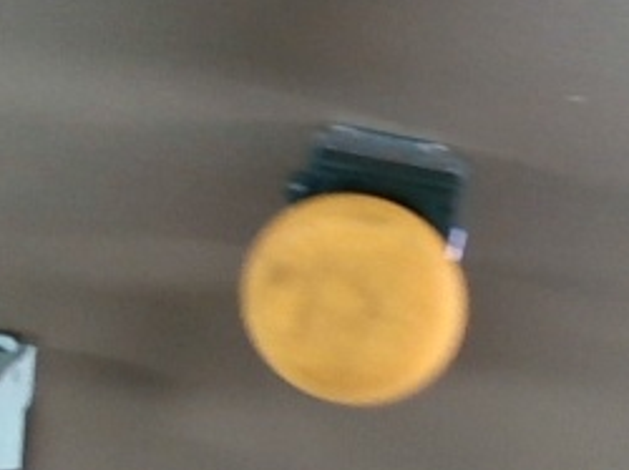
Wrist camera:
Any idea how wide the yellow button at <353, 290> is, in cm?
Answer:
4.0 centimeters wide.
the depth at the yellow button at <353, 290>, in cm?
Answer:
Somewhere near 16.9 centimeters.
